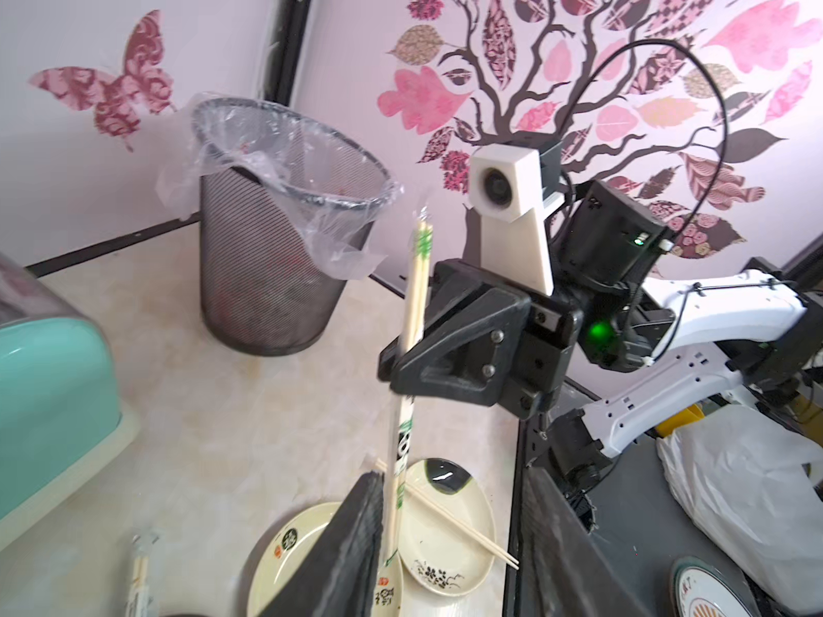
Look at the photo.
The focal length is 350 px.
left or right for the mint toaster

I'd say left.

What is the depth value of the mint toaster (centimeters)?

It's about 25.5 cm away.

